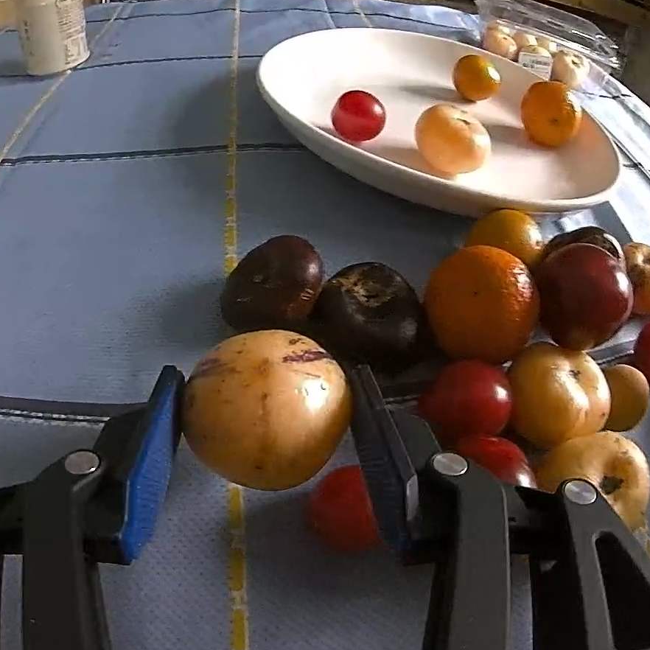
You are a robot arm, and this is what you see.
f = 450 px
* **width across the large speckled yellow fruit at <267, 400> (centimeters):** 4.0
* **which farther the can or the large speckled yellow fruit at <267, 400>:** can
* **which farther the red tomato at <340, 516> or the white plate:** white plate
* **distance the red tomato at <340, 516> to the large speckled yellow fruit at <267, 400> (centimeters):** 4.5
* **distance between the can at <54, 44> and the white plate at <303, 74> (centimeters):** 22.8
